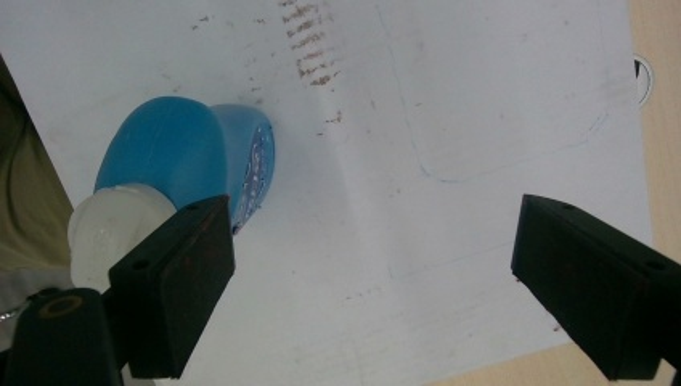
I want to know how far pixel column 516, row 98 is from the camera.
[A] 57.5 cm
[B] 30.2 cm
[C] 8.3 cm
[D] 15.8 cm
B
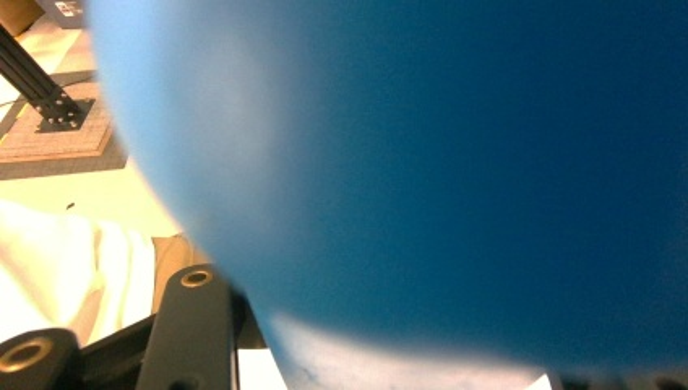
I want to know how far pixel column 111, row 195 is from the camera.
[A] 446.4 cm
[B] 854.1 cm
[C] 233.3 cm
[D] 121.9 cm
D
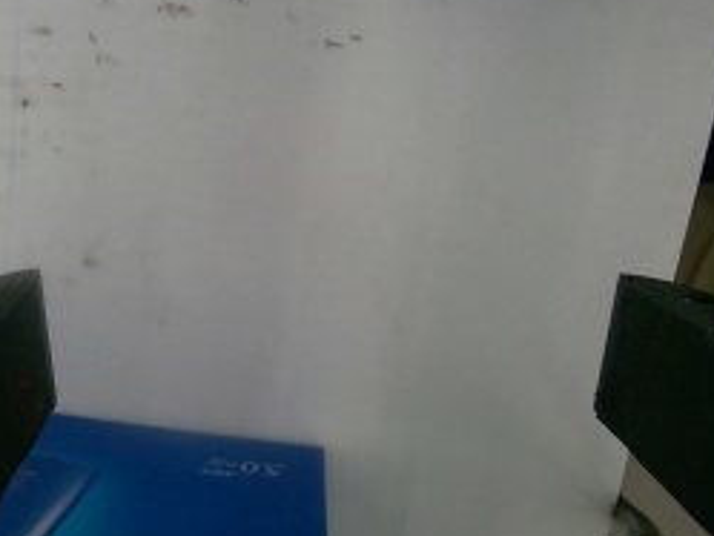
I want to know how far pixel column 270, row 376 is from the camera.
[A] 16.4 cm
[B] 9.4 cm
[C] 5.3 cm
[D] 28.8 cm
D
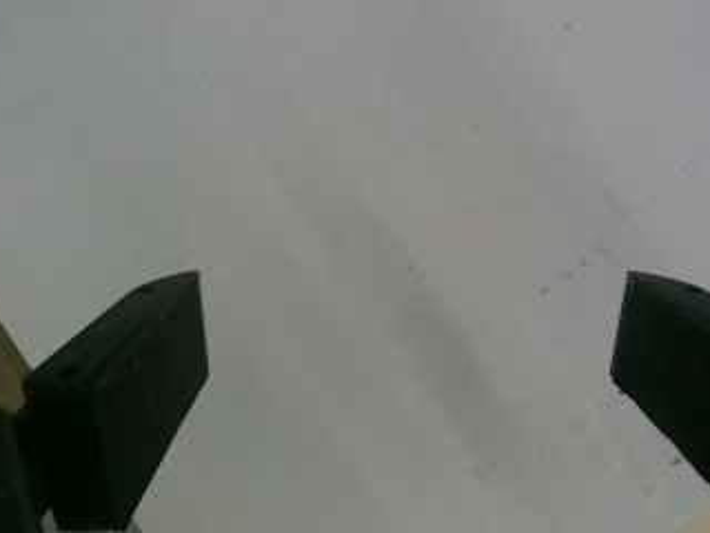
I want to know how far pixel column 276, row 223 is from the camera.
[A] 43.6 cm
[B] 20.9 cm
B
